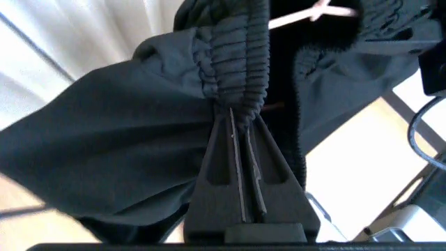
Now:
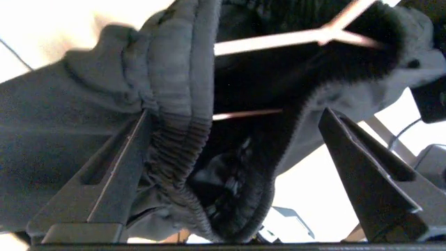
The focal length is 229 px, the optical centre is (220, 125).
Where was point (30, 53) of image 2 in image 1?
[45, 42]
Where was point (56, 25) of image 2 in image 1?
[68, 12]
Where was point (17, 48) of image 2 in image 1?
[33, 37]
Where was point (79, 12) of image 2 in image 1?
out of view
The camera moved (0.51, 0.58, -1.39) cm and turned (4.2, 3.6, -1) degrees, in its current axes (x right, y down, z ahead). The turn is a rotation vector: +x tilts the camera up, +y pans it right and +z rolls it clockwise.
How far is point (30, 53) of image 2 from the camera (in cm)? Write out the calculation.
Same point in image 1: (45, 42)
Lens distortion: small
With the camera's turn undone = (45, 42) rotated by (-4.2, -3.6, 1) degrees = (27, 54)
Parallax in x = 27 − 30 = -3 px, too small to triangulate
Estimated depth ≈ 63.3 cm
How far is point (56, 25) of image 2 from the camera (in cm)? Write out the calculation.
Same point in image 1: (68, 12)
Lens distortion: small
With the camera's turn undone = (68, 12) rotated by (-4.2, -3.6, 1) degrees = (54, 25)
Parallax in x = 54 − 56 = -2 px, too small to triangulate
Estimated depth ≈ 60.2 cm
